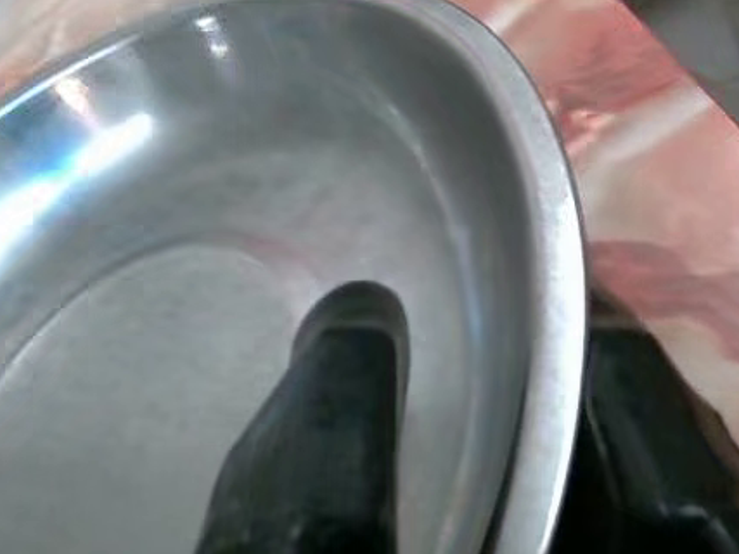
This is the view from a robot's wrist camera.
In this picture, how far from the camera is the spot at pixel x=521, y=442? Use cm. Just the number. 6.6
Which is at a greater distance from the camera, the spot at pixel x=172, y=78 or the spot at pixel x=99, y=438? spot at pixel x=172, y=78
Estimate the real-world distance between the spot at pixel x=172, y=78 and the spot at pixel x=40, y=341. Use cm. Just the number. 7.2
